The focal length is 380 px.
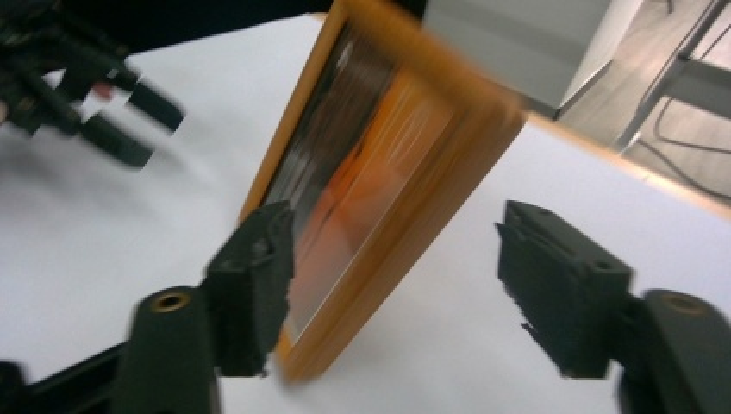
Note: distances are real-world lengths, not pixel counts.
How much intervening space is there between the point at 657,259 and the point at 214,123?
398mm

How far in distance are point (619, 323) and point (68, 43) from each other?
1.092 ft

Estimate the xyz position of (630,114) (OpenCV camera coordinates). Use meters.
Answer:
(1.306, -0.458, 1.821)

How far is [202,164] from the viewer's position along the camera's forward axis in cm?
31.7

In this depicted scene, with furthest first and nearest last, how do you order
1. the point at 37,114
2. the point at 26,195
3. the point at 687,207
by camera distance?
the point at 687,207 > the point at 26,195 > the point at 37,114

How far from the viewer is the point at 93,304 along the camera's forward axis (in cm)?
22.6

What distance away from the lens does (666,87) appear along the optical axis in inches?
53.47

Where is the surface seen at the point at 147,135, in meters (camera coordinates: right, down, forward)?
(-0.194, -0.065, 0.334)

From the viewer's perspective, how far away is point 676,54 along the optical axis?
51.20 inches

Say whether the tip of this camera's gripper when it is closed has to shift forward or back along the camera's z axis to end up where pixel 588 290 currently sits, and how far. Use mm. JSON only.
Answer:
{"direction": "back", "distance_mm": 45}

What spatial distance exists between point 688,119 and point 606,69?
0.49 m

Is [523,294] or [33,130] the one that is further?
[33,130]

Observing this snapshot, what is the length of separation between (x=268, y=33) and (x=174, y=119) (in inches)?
10.48

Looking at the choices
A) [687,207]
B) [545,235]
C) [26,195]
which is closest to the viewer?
[545,235]

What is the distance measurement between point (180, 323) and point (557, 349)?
0.232 ft

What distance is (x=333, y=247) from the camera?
0.600 ft

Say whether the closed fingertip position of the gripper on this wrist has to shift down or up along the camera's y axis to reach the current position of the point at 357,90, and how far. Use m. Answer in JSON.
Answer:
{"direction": "up", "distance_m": 0.066}

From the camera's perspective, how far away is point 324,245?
18.9cm

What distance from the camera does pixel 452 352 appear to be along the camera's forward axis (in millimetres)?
227

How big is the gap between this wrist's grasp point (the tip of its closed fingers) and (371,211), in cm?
5.5

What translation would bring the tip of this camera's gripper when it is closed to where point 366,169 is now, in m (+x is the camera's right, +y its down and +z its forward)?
(-0.008, -0.026, 0.062)

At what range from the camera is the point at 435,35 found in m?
1.78

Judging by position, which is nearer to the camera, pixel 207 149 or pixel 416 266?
pixel 416 266

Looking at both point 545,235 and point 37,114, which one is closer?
point 545,235

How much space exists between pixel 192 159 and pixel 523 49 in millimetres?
1642

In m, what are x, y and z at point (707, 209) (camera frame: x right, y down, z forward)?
(0.313, 0.001, 0.339)

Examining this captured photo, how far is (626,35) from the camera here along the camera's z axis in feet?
8.39
